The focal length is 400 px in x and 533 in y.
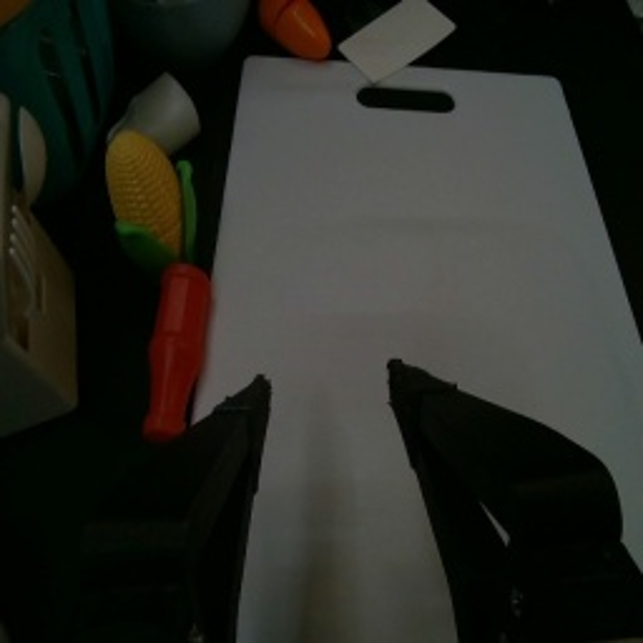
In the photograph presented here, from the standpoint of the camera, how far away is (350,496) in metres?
0.214

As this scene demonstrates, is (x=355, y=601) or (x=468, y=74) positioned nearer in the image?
(x=355, y=601)

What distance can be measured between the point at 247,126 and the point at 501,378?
22.9cm

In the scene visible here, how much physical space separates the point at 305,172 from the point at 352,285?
3.16 inches

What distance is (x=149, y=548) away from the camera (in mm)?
69

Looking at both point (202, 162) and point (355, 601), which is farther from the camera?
point (202, 162)

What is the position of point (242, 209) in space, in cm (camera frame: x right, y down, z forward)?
(-5.7, -6.1, 27.9)

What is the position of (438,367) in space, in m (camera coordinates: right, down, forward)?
(0.071, 0.020, 0.241)

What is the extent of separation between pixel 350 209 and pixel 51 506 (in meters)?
0.224

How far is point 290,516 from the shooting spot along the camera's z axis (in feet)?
0.686

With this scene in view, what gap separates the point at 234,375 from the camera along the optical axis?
23.6 centimetres

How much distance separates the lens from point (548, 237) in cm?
27.8

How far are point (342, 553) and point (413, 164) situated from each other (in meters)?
0.212

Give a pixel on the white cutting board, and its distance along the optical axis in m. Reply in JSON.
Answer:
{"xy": [403, 305], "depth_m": 0.256}

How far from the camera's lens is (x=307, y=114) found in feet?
1.030

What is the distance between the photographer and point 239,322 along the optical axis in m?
0.248

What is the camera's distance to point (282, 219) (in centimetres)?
27.7
